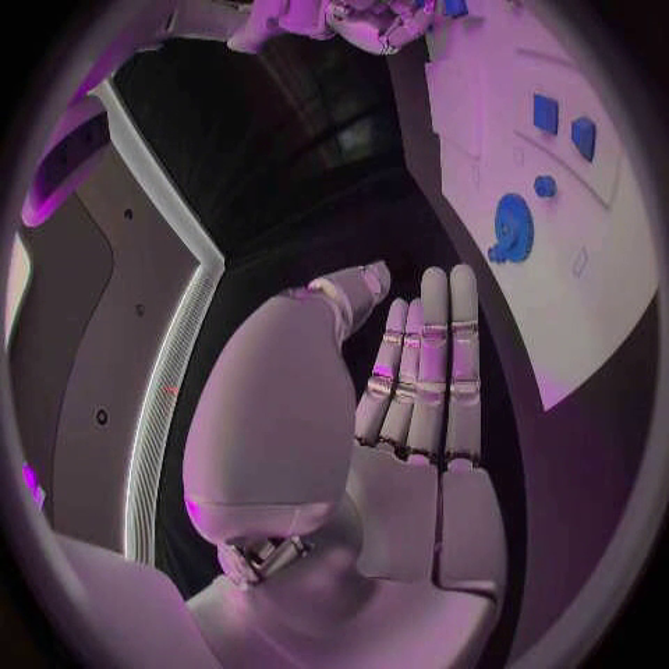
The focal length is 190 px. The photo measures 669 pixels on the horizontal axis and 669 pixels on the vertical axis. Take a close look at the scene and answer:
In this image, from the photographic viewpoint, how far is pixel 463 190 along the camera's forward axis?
243 mm

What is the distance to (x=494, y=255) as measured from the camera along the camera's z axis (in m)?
0.18

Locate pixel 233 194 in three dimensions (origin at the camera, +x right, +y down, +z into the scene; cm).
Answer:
(-78.9, -86.3, 116.8)

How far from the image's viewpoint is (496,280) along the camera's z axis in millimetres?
209

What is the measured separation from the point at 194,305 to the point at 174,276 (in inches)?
11.34

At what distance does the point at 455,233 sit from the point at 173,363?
2.02 metres

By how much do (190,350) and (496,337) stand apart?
200.9 cm

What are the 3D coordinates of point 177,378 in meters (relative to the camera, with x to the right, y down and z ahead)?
(-1.450, 0.316, 1.346)

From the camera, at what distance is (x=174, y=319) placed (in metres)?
1.32

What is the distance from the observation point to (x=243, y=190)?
3.710 ft

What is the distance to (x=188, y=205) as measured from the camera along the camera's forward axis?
51.73 inches

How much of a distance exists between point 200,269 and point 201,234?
11.12 inches

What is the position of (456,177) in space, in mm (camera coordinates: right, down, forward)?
(214, -226, 253)

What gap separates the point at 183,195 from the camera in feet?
4.10

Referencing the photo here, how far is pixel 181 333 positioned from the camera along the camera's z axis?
137.1cm

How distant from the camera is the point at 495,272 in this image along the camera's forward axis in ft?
0.68

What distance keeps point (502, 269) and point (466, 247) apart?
0.14m
